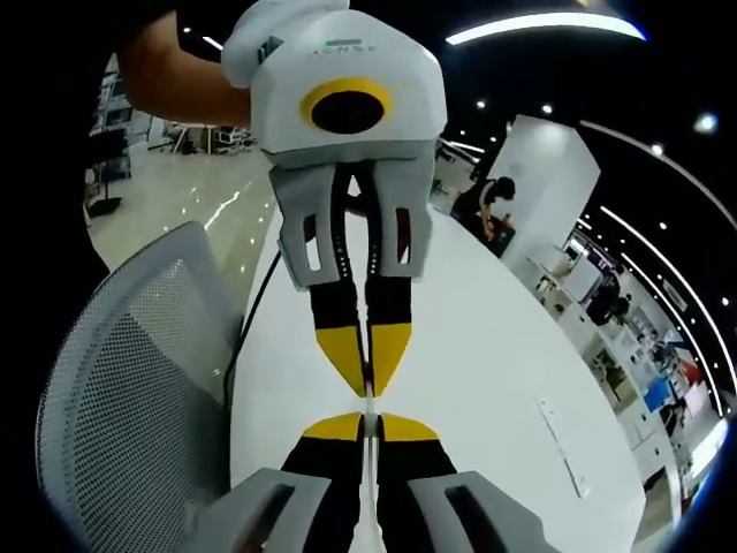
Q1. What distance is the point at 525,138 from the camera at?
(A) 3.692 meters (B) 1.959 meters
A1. B

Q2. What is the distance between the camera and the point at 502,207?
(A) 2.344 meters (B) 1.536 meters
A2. A

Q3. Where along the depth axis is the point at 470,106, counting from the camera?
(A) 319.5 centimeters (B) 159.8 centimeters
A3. A

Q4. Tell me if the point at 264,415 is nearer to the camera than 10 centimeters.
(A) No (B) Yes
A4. A

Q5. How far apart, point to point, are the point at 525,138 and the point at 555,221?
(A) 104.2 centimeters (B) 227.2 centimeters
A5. A

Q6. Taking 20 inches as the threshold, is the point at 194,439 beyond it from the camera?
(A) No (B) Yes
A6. A

